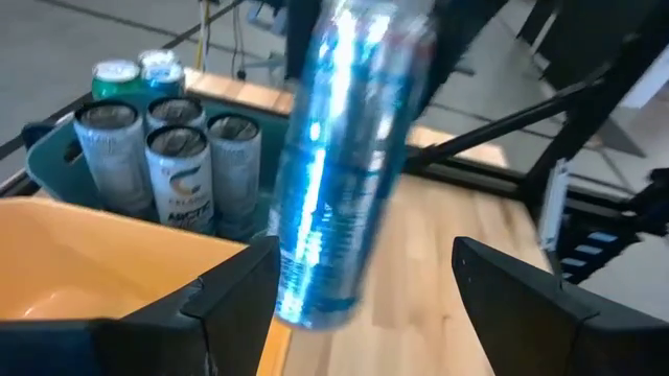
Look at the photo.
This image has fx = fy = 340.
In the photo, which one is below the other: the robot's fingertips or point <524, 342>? Point <524, 342> appears below the robot's fingertips in the photo.
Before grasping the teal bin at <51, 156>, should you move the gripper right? No.
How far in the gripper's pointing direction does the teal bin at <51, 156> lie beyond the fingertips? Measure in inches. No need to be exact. 9 inches.
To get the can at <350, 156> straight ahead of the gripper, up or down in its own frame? Move up.
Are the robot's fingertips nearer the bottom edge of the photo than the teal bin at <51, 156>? Yes.
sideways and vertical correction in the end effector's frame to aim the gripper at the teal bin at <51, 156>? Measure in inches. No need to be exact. Left by 12 inches; down by 1 inch.
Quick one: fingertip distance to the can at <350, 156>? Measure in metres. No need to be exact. 0.04 metres.
